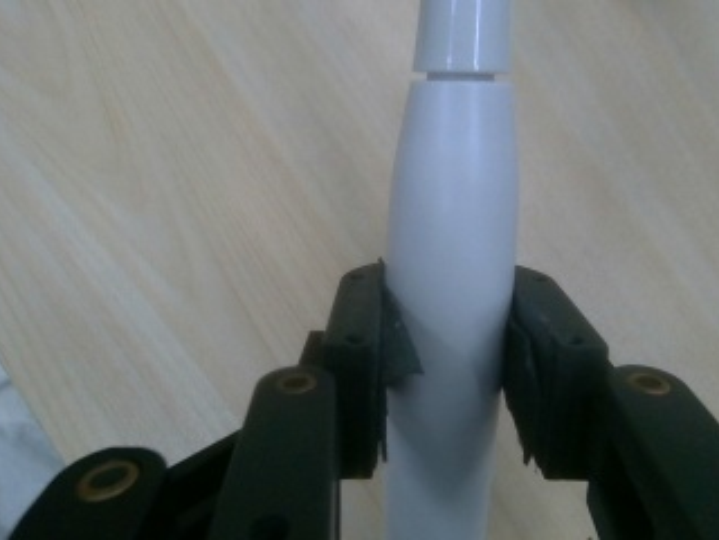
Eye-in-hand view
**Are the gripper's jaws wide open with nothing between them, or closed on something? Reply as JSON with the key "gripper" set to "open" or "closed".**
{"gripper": "closed"}

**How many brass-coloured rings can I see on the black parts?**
Three

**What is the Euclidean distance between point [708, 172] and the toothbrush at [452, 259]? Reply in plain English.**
The distance from point [708, 172] to the toothbrush at [452, 259] is 12.9 centimeters.

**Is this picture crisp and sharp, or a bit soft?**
A bit soft

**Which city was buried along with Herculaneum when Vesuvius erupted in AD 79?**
Pompeii was buried in that eruption.

